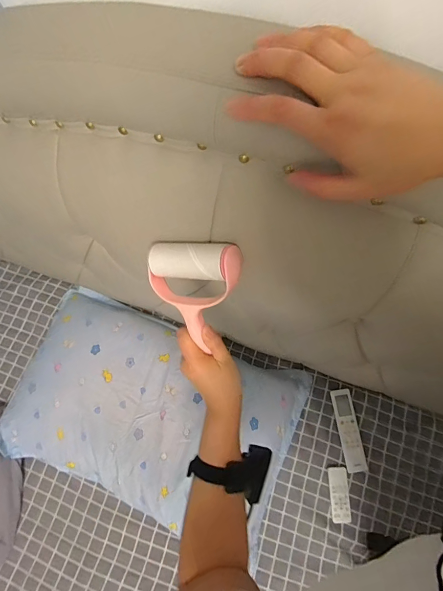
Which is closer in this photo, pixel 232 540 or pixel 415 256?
pixel 415 256

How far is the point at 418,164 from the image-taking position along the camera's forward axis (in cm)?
23.8

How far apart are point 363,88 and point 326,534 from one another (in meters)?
0.92

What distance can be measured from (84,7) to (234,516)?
1.951 feet

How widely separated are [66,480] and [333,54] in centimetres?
101.5

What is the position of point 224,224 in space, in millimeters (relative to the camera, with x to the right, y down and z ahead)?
(4, -81, 391)

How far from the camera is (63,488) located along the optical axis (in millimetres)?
868

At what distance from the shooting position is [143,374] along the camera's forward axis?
34.62 inches

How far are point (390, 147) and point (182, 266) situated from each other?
0.24 meters

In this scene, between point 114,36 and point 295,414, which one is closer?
point 114,36

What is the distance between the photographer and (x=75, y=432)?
0.84 meters

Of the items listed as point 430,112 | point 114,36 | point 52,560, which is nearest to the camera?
point 430,112

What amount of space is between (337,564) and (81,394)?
28.39 inches

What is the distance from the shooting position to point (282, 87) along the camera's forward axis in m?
0.26

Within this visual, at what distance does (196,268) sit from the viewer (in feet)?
1.29

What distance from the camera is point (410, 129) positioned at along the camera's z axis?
23.2 centimetres

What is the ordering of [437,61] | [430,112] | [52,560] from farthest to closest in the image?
1. [52,560]
2. [437,61]
3. [430,112]

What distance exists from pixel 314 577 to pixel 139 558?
1.333 feet

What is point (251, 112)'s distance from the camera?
0.854 feet

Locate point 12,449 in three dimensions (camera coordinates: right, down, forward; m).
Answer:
(-0.517, 0.380, 0.853)

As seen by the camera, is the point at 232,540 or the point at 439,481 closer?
the point at 232,540

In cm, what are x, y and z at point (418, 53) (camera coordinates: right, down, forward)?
(24.0, -29.5, 42.2)

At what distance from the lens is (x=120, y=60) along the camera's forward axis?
35.6cm
